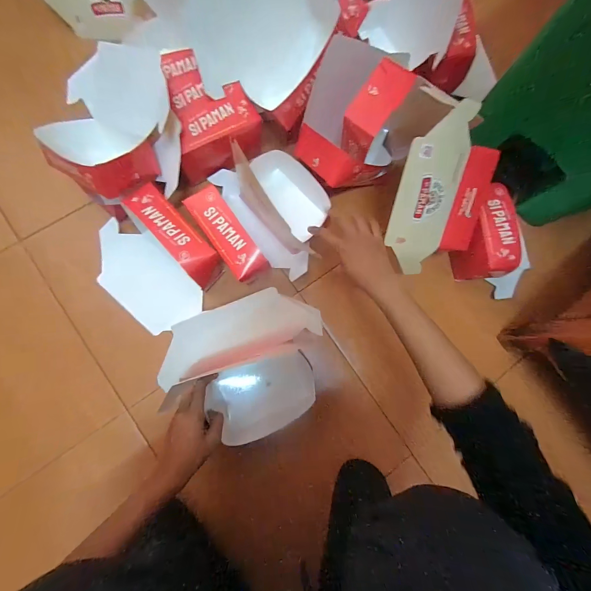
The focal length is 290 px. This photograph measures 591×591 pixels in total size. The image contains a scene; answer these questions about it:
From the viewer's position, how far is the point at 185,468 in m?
0.400

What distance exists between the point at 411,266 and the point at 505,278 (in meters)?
0.244

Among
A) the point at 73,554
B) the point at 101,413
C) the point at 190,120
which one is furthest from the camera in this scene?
the point at 101,413

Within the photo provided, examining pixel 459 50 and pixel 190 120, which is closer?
pixel 190 120

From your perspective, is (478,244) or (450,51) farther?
(450,51)

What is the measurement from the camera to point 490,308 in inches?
25.36

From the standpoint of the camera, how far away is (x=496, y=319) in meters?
0.641

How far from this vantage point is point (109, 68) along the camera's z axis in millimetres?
561

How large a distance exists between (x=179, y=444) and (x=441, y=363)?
1.242 feet

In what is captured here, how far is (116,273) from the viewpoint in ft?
1.903

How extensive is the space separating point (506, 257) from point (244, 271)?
48.4 centimetres

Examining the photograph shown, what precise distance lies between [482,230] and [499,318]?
0.226m

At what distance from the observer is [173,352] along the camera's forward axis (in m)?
0.438

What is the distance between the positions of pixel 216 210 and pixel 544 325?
67.4cm

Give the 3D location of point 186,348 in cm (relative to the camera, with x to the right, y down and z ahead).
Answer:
(-16.7, 8.2, 43.9)

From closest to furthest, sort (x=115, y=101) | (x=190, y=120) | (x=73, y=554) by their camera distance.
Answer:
1. (x=73, y=554)
2. (x=190, y=120)
3. (x=115, y=101)

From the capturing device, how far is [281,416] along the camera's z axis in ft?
1.688

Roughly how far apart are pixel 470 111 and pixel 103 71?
0.668 m

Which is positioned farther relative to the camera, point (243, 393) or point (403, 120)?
point (403, 120)

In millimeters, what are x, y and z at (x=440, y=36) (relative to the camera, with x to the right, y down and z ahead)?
(318, -566, 626)

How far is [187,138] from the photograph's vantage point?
0.512 m

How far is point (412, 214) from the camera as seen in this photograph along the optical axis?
1.597 feet

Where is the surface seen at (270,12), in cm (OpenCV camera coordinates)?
(-4.6, -51.4, 52.1)
